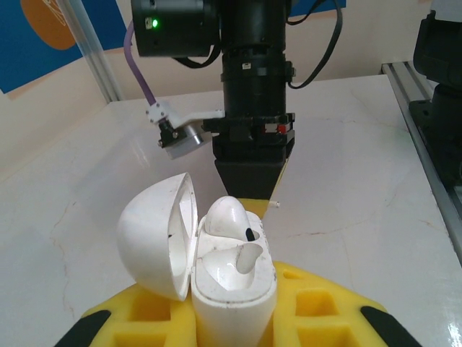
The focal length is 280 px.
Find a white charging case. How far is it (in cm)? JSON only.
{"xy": [166, 247], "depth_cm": 5.8}
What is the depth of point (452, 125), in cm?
34.2
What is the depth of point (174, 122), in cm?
26.5
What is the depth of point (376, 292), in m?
0.234
